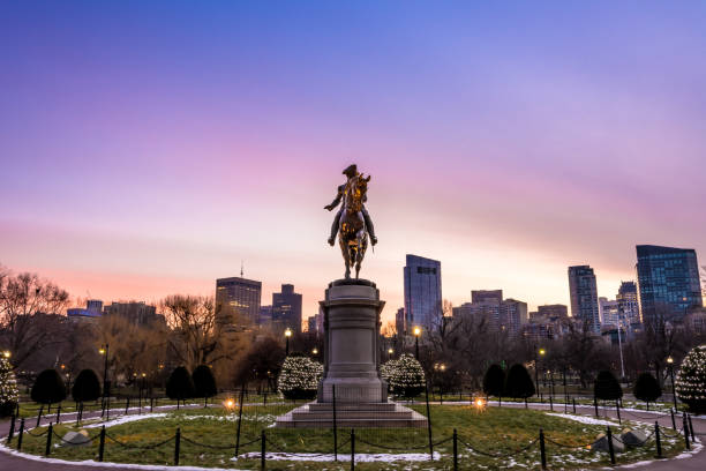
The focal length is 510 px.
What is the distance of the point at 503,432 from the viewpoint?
21.1 meters

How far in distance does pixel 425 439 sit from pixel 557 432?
21.6 ft

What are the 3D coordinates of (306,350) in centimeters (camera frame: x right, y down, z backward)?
(-667, 1639, -7338)

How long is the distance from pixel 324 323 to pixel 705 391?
2205 centimetres

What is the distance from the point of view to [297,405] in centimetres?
3297

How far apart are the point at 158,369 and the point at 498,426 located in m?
61.0

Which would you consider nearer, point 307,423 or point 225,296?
point 307,423

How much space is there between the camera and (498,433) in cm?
2078

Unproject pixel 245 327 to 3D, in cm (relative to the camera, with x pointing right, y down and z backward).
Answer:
(-1395, 1186, -6644)

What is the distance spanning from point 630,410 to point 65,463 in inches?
1318

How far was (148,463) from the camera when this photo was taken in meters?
15.4

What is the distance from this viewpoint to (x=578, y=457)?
16359 mm

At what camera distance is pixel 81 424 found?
85.2 ft

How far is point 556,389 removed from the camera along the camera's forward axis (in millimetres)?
72375

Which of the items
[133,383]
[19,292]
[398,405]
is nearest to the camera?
[398,405]

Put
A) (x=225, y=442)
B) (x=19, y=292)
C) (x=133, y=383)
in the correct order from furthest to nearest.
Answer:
1. (x=133, y=383)
2. (x=19, y=292)
3. (x=225, y=442)

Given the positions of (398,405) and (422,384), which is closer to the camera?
(398,405)

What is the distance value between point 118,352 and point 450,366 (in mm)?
41931

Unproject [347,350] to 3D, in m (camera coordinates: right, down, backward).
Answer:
(-0.24, 5.41, -24.22)

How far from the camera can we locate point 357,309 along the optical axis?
24781 mm

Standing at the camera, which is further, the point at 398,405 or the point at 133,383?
the point at 133,383

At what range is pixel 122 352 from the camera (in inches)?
2589

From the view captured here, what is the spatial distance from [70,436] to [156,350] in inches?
2004
